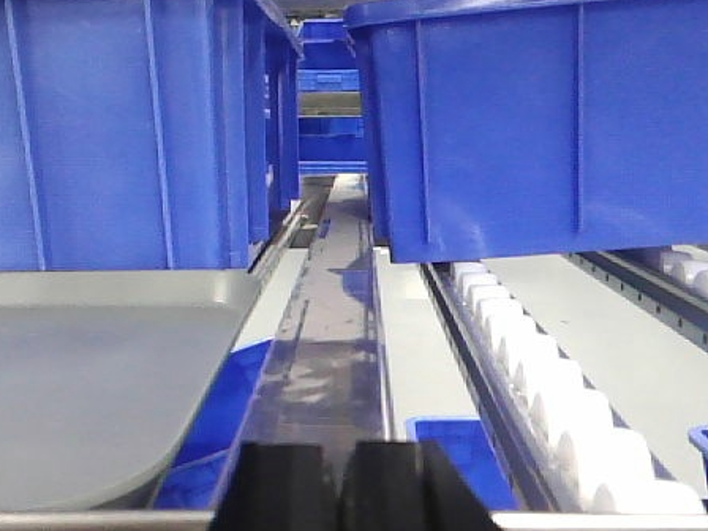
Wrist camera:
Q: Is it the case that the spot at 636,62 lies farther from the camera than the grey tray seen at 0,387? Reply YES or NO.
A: YES
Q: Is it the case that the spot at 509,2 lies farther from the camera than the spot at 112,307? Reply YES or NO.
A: YES
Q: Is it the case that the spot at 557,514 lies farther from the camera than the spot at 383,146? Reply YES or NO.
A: NO
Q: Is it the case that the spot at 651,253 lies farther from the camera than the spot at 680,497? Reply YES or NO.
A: YES
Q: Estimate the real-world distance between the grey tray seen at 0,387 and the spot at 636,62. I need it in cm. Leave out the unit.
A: 40.7
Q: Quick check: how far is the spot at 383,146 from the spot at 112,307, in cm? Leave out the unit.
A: 21.6
